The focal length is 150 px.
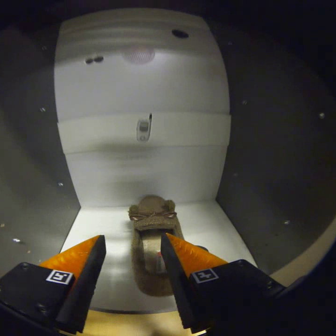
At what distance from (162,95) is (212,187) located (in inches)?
10.16

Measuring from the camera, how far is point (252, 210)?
23.4 centimetres

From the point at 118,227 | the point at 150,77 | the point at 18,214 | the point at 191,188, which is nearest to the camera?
the point at 18,214

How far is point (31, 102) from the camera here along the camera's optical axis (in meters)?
0.138

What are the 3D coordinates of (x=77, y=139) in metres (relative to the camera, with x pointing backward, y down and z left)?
(-0.247, -0.065, 0.168)

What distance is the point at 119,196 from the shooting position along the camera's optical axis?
1.057 ft

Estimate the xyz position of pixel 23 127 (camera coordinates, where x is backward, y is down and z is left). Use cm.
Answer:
(-12.9, -6.8, 18.7)

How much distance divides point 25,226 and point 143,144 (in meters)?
0.251

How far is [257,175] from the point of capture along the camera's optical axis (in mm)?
228

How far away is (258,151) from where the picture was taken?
0.221 meters

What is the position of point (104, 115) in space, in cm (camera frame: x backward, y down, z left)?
(-24.1, -11.1, 10.8)

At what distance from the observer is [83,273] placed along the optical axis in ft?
0.203

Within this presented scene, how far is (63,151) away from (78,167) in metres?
0.050

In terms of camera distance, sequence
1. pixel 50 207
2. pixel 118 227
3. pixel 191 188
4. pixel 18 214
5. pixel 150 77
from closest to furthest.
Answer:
pixel 18 214, pixel 50 207, pixel 150 77, pixel 118 227, pixel 191 188

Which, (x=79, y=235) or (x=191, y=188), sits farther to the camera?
(x=191, y=188)

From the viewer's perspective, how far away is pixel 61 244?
19.3 centimetres

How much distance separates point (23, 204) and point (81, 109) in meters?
0.209

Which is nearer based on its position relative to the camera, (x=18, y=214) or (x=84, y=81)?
(x=18, y=214)

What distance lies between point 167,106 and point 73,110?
0.570ft

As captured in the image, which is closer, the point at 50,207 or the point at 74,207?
the point at 50,207

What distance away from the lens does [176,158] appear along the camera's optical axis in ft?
1.007

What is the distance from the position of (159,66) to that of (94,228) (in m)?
0.380

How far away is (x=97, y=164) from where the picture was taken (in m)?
0.278
